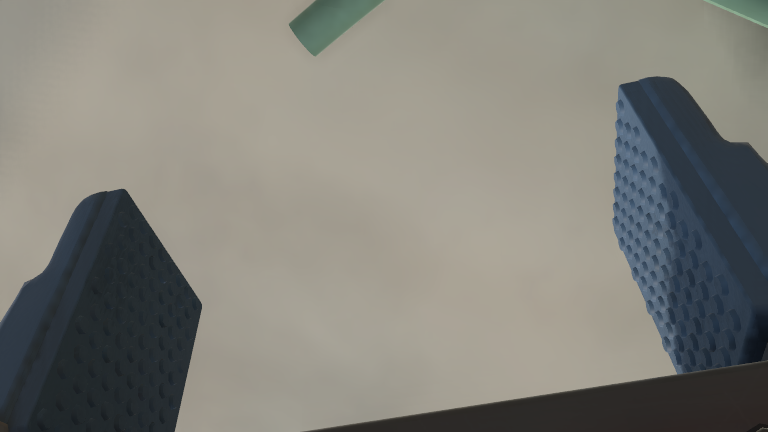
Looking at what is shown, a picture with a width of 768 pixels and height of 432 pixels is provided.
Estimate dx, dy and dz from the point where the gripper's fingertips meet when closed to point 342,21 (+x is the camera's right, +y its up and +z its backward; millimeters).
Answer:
(-19, 91, -169)

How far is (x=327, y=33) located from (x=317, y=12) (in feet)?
0.04

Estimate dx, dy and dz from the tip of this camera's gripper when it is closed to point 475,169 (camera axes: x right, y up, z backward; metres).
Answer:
(0.057, 0.027, -0.256)

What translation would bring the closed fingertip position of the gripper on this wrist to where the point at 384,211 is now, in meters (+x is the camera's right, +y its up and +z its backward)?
(0.001, 0.001, -0.267)

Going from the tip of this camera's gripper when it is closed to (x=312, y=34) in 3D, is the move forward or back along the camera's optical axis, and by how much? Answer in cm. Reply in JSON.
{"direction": "forward", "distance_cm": 17.0}

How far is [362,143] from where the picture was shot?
39.2cm

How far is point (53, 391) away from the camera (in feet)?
0.31

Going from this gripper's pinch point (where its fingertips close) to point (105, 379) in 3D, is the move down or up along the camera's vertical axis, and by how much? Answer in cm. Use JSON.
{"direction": "down", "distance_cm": 2.9}

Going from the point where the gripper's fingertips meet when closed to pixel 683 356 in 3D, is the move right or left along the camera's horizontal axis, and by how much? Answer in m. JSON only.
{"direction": "right", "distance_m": 0.050}

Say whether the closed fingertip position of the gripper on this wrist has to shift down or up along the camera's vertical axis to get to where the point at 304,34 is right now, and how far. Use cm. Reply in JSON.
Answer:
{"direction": "up", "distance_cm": 8.5}

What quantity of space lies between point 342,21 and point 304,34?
1.9cm

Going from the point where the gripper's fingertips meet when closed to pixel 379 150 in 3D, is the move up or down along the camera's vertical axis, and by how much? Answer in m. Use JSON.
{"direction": "up", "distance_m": 0.039}

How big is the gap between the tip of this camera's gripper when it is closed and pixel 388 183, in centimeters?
26.4

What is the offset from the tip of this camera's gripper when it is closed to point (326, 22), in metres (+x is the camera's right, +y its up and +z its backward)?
(-0.027, 0.090, -0.168)

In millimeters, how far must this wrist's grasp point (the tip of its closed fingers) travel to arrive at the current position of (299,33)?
194

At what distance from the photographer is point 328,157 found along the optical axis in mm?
396

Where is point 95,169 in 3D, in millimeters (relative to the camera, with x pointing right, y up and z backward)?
(-189, 30, -413)

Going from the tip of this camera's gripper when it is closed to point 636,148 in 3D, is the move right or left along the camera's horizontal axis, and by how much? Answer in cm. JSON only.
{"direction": "right", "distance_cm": 4.4}

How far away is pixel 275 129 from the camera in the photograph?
15.59 inches
